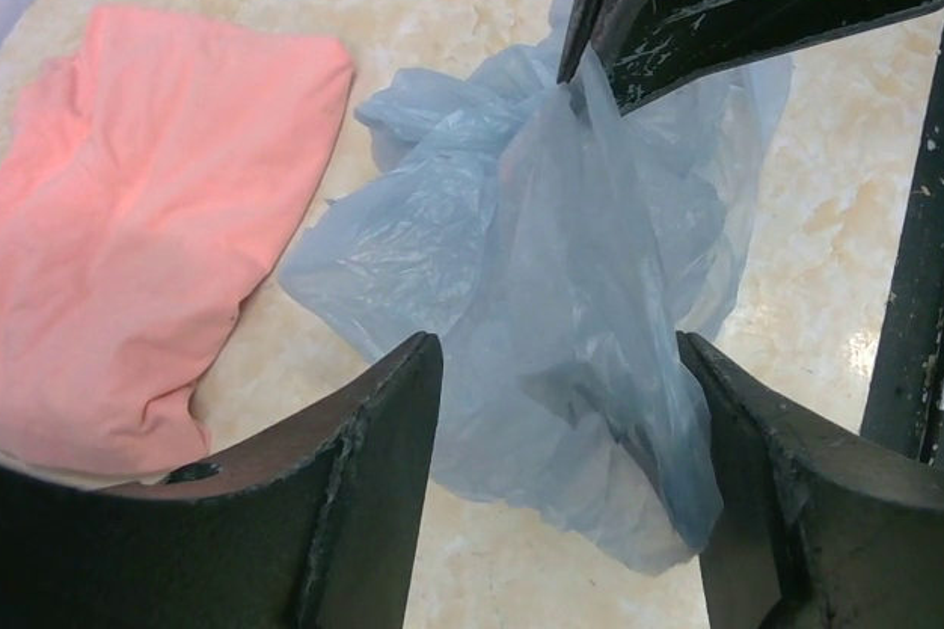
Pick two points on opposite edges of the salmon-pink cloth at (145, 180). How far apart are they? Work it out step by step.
Real size ≈ 32.2 cm
Endpoints: (29, 461), (212, 20)
Size in the image = √((212 − 29)² + (461 − 20)²) = 477 px
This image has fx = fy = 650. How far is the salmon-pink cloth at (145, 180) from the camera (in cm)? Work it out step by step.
Depth = focal length × real size ÷ size in the image = 650 × 32.2 ÷ 477 = 43.9 cm
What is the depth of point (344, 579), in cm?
8.4
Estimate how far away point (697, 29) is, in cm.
12.7
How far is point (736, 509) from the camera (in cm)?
9.5
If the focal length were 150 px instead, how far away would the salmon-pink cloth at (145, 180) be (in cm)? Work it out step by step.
Depth = focal length × real size ÷ size in the image = 150 × 32.2 ÷ 477 = 10.1 cm
